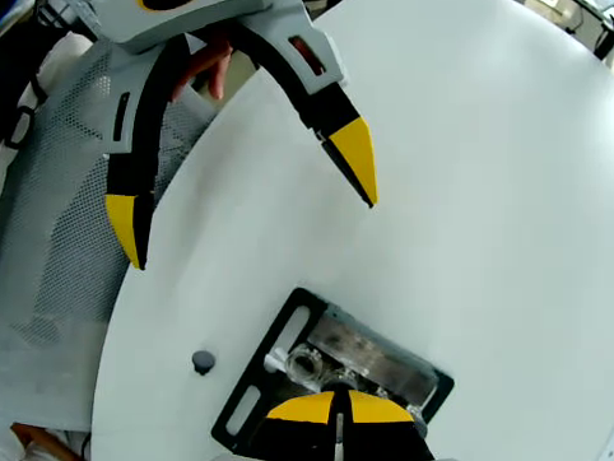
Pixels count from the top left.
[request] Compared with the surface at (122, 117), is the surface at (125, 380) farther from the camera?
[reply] yep
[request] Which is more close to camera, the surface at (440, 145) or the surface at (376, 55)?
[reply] The surface at (440, 145) is closest.
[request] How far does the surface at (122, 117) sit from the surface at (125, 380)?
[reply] Somewhere around 24.9cm.
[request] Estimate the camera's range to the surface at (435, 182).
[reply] I'd say 19.8cm.
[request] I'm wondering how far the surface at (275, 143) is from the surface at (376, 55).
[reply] Best guess: 15.5cm.
